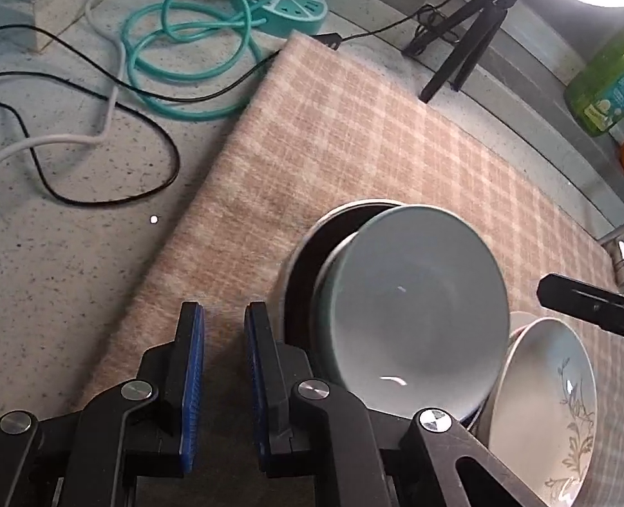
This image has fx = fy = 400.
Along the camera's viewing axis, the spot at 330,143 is 317 millimetres out.
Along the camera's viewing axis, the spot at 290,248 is 267 millimetres out.
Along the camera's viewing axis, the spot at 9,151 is 212 millimetres out.
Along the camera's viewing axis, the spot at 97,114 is 270 millimetres out.
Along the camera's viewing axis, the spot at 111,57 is 296 millimetres out.
